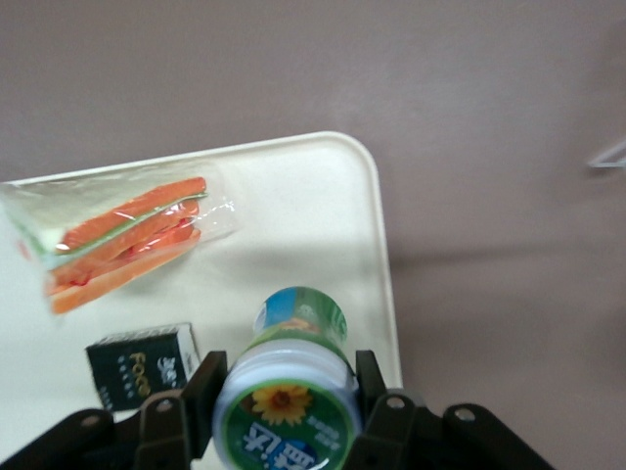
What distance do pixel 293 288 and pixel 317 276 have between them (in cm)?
7.7

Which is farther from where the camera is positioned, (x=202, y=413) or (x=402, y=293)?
(x=402, y=293)

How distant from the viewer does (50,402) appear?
1.026 feet

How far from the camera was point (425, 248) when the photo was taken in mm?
272

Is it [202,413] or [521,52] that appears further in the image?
[521,52]

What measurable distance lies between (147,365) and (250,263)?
0.336 ft

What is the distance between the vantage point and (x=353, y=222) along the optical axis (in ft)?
0.887

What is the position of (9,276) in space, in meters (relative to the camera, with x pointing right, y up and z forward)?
(-0.248, -0.033, 0.300)

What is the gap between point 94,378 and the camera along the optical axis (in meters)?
0.272

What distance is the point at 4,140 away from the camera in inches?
11.34

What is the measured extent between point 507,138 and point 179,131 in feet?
0.762

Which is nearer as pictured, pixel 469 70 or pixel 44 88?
pixel 469 70

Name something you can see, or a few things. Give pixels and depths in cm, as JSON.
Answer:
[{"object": "green gum", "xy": [290, 382], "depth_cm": 12.5}]

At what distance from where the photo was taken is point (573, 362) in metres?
0.273

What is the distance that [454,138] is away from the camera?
10.23 inches

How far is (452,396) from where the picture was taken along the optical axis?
0.933 ft

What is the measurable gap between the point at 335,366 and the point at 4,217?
11.91 inches

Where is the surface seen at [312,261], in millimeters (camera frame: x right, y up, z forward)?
(-4, -19, 278)
